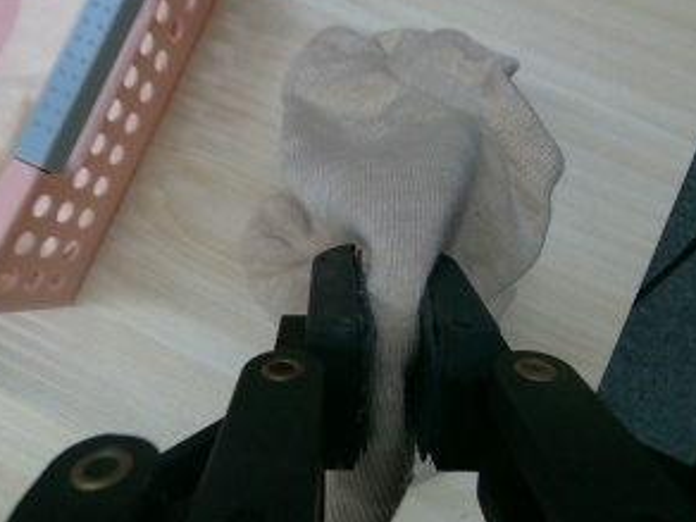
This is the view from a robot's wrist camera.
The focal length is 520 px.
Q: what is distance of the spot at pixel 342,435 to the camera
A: Its depth is about 7.9 cm.
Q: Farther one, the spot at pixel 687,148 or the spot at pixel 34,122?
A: The spot at pixel 687,148 is further away.
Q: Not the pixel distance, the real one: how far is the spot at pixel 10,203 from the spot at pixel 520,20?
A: Approximately 21.9 cm.
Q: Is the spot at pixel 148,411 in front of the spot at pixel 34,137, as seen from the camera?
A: no
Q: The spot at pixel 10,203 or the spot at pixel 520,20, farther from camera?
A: The spot at pixel 520,20 is the more distant one.
